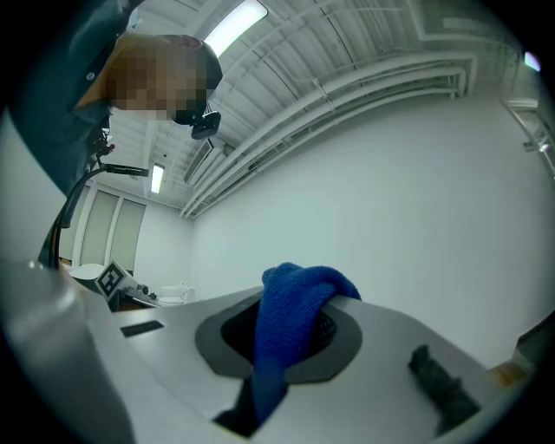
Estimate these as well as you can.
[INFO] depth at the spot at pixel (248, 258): 1.64 m
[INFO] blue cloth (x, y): (290, 334)
